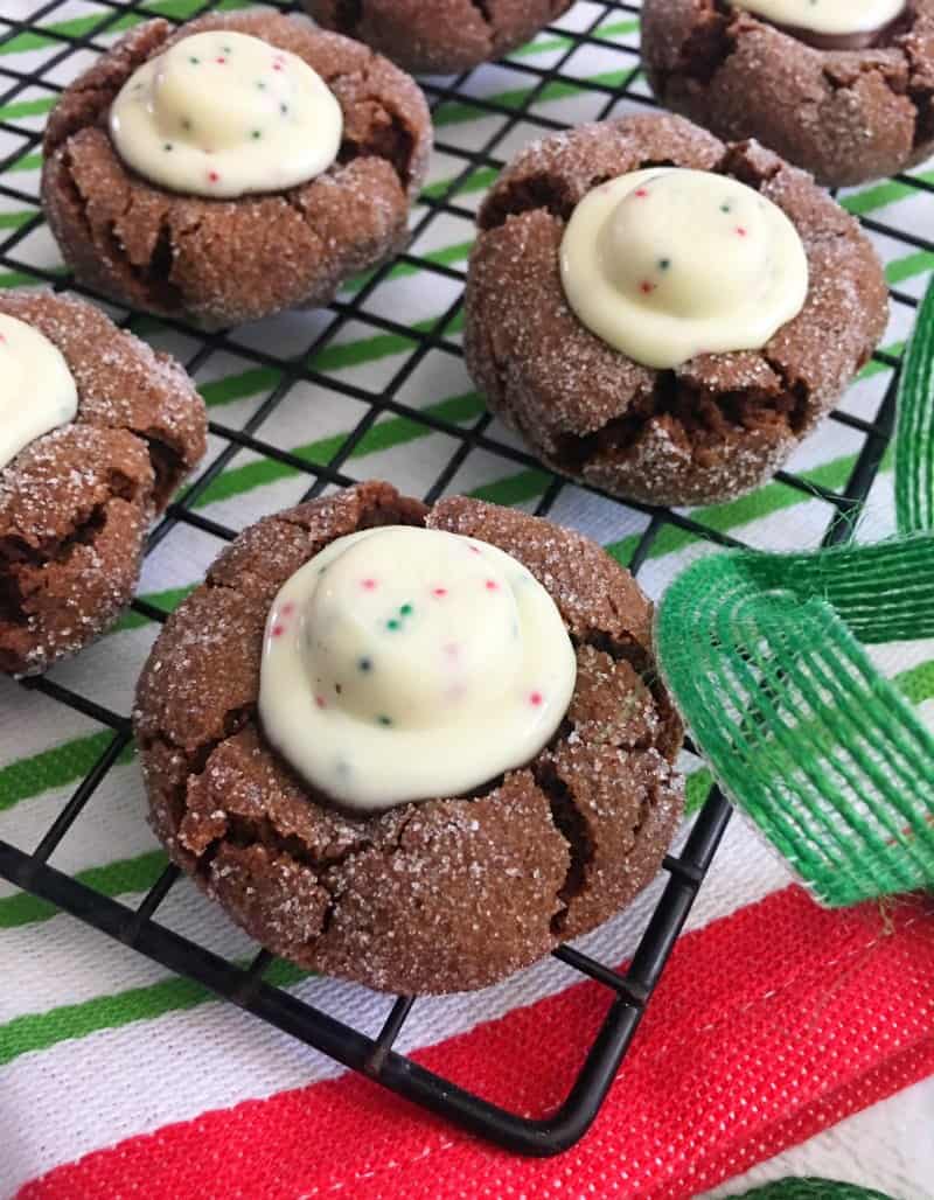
Distance of the point at (187, 797) from camera < 30 cm? (yes/no)
yes

The chocolate cookie at (427, 849) or the point at (878, 785): which one is nearer the camera?
point at (878, 785)

Depth of the white chocolate kiss at (411, 668) from the viewer, in cm? Round it.
17

How far does the point at (1, 755) lie from the point of view of this shot, in cm? Round it.
19

